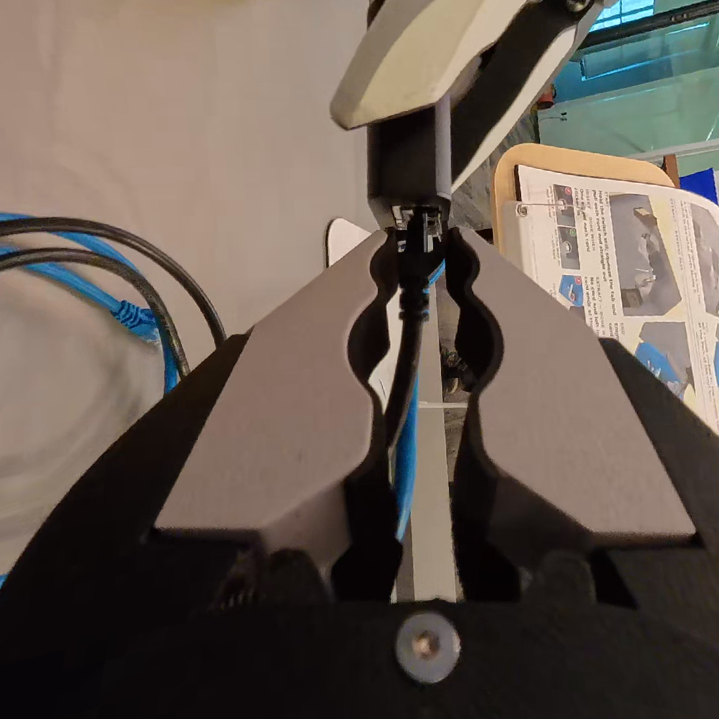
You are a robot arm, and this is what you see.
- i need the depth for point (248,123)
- 395 mm
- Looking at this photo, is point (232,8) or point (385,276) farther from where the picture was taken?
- Point (232,8)
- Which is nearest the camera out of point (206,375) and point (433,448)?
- Point (206,375)
